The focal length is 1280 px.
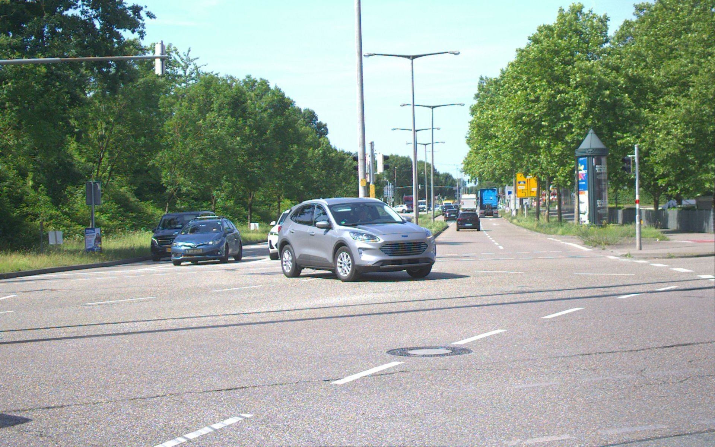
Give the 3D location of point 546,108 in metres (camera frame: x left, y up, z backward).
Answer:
(-10.69, 6.13, -71.46)

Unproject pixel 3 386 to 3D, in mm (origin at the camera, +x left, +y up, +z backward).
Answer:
(3131, -1483, -11381)

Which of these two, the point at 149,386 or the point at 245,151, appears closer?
the point at 149,386

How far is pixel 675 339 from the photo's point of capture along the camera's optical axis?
13.8 m

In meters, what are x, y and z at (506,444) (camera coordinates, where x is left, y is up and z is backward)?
(-0.97, -1.43, -8.17)

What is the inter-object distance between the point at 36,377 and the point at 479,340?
491cm

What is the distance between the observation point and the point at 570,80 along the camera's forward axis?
7206 cm

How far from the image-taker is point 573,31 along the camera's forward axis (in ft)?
239

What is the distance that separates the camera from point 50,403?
1040 cm

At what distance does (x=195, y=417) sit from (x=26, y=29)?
4134cm

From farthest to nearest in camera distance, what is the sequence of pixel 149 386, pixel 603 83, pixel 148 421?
pixel 603 83, pixel 149 386, pixel 148 421

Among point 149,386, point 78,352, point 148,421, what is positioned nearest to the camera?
point 148,421

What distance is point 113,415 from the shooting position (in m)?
9.67

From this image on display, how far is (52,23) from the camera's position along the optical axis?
171ft

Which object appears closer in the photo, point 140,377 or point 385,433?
point 385,433

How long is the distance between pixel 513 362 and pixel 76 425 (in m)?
4.56

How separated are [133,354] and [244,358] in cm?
137

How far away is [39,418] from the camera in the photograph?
31.5 feet

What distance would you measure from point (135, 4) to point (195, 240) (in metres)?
13.8

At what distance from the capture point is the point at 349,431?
868cm

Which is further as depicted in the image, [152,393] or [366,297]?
[366,297]

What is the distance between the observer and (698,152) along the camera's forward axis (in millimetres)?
70390

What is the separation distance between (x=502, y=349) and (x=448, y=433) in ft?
15.5
